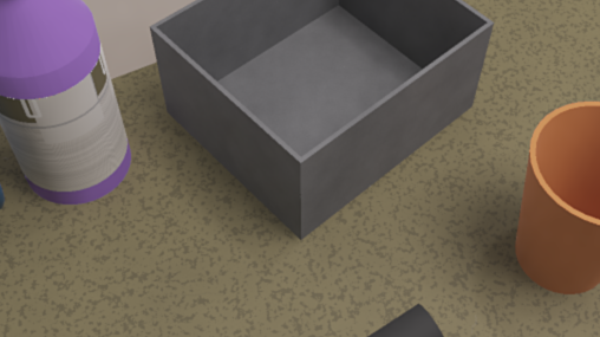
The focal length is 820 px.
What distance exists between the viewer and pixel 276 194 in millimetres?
503

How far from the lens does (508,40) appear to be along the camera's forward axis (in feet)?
2.024

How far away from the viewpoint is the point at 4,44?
427 mm

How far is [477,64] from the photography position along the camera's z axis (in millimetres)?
536

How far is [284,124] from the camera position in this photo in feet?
1.855

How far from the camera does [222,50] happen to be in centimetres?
57.0

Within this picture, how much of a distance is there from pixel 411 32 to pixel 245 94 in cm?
12.6

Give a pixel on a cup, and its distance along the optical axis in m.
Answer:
(599, 183), 0.491 m

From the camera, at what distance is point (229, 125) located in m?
0.499

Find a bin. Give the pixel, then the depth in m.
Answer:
[320,70], 0.595 m

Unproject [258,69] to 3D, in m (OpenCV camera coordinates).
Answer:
(-0.030, -0.072, 0.595)

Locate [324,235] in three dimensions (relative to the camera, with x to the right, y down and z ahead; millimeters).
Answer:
(15, 42, 517)

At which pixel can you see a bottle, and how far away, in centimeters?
[45, 76], 43.7 centimeters

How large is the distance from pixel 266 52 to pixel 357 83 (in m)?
0.072

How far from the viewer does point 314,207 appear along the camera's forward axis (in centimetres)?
49.8
